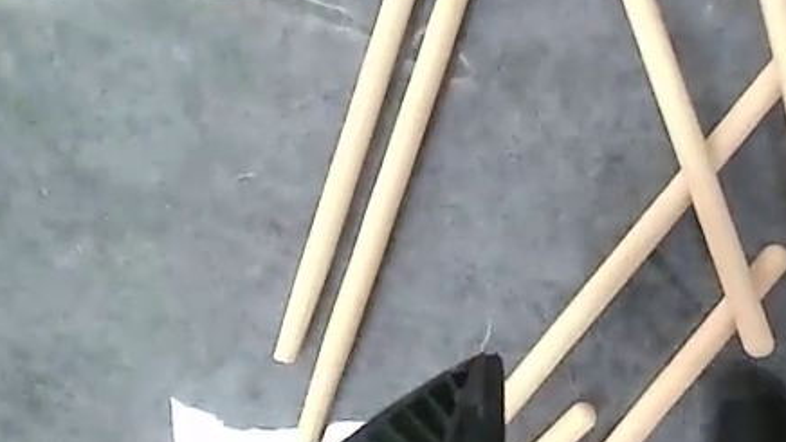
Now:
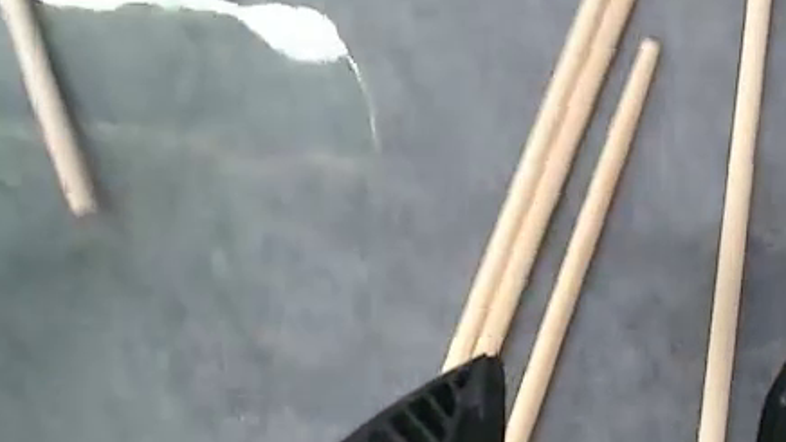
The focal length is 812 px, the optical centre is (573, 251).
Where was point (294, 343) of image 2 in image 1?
[121, 156]
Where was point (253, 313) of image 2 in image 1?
[65, 126]
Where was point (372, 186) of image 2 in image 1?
out of view
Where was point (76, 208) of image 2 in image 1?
out of view
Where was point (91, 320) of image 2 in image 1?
out of view
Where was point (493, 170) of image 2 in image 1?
out of view
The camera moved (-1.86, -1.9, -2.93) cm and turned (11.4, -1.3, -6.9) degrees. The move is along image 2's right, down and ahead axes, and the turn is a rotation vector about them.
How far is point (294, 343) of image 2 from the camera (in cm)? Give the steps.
Match in image 1: (121, 156)
Lens distortion: small
With the camera's turn undone = (121, 156) rotated by (-11.4, 1.3, 6.9) degrees = (154, 266)
Parallax in x = 154 - 294 = -140 px
Pixels from centre = 154 - 573 = -419 px
Depth = (focal length × move right - pixels from centre × move ahead) / parallax = (812 × (-1.86) - (-419) × (-2.93)) / (-140) = (-1510.32 - 1227.67) / (-140) = -2737.99 / (-140) = 19.6 cm
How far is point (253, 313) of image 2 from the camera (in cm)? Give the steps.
Match in image 1: (65, 126)
Lens distortion: small
With the camera's turn undone = (65, 126) rotated by (-11.4, 1.3, 6.9) degrees = (107, 232)
Parallax in x = 107 - 253 = -146 px
Pixels from centre = 107 - 573 = -466 px
Depth = (focal length × move right - pixels from centre × move ahead) / parallax = (812 × (-1.86) - (-466) × (-2.93)) / (-146) = (-1510.32 - 1365.38) / (-146) = -2875.7 / (-146) = 19.7 cm
